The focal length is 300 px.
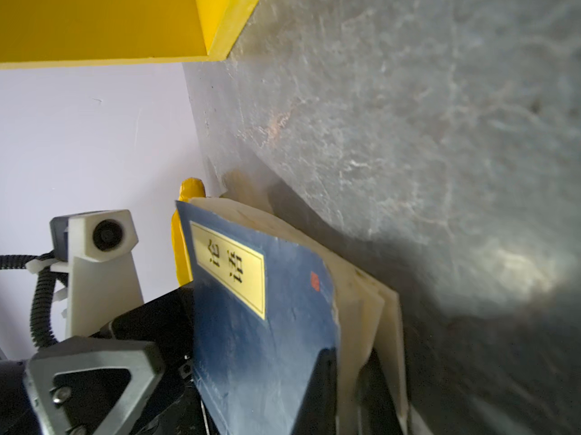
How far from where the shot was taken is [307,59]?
0.318 feet

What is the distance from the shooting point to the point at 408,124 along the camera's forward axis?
60 mm

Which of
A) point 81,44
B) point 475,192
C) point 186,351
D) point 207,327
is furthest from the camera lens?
point 186,351

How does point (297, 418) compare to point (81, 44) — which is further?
point (81, 44)

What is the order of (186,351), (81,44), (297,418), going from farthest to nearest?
(186,351), (81,44), (297,418)

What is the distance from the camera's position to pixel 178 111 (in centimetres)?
54.6

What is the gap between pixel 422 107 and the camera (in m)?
0.06

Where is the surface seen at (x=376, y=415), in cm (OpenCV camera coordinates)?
(1.9, 4.0, 6.7)

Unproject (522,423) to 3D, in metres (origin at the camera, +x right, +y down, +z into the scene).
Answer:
(0.043, 0.036, 0.053)

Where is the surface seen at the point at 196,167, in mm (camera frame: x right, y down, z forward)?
(-166, -89, 594)

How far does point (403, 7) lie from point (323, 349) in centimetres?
8.5

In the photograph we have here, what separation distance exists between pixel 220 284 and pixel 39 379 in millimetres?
97

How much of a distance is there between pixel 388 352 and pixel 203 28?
0.19 m

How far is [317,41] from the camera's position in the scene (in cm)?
8.8

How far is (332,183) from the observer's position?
10.1 centimetres

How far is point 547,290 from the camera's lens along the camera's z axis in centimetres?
4.2

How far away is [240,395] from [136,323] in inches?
3.97

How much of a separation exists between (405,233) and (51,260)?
0.26 metres

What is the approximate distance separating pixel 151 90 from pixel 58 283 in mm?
370

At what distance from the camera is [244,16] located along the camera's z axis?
0.455ft

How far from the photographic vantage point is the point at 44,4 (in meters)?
0.17

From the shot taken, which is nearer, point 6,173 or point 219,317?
point 219,317

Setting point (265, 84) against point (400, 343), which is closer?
point (400, 343)
